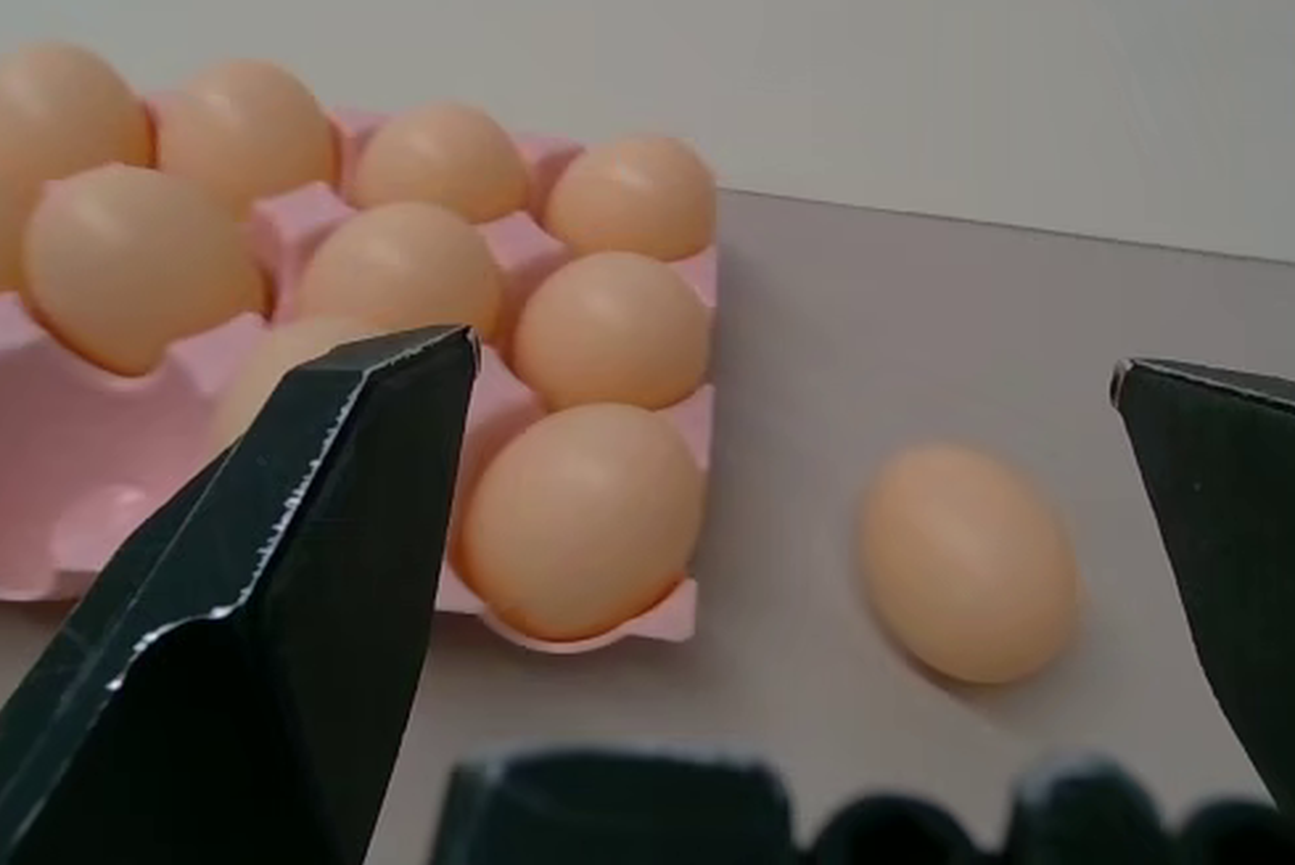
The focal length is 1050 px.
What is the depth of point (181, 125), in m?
0.244
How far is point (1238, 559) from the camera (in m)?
0.081
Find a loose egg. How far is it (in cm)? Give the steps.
Position in the image: (963, 559)
Edge pixels: (885, 463), (1047, 666)
Size in the image = √((1047 - 885)² + (666 - 463)²) = 260 px
Real size ≈ 4.8 cm
Distance = focal length · real size / size in the image = 1050 · 4.8 / 260 = 19.4 cm
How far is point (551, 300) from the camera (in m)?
0.220
